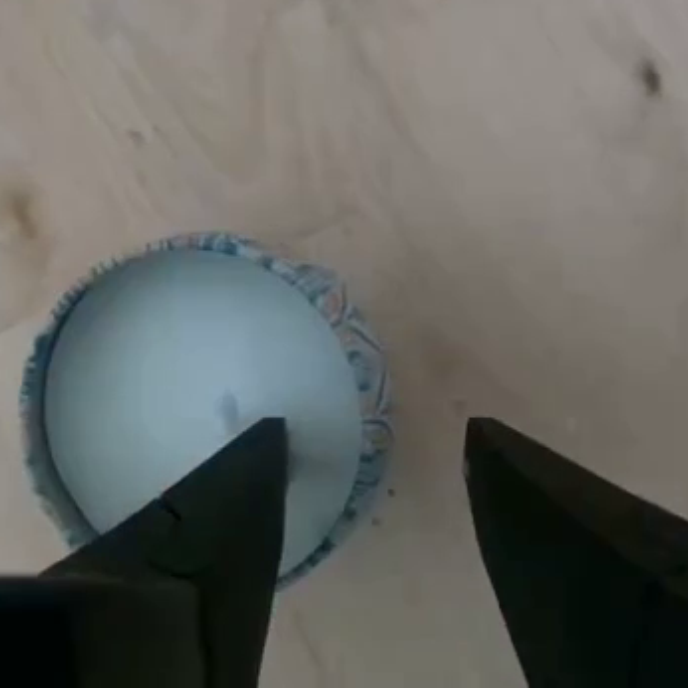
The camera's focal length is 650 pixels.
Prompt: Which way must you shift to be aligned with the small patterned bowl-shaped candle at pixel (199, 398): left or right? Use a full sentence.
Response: Relative to the gripper, the small patterned bowl-shaped candle at pixel (199, 398) is on the left.

